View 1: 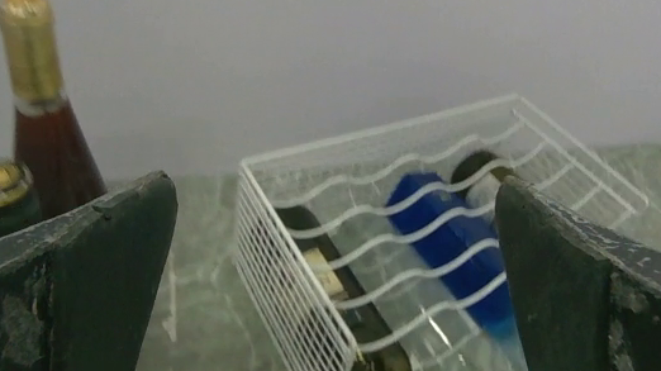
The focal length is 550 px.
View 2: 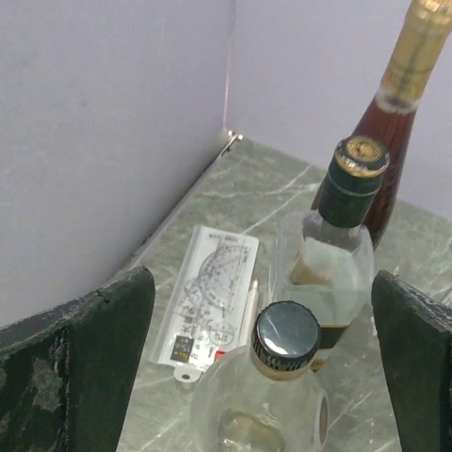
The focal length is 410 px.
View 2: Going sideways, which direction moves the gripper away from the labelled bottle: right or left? Left.
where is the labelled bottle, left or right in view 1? Left.
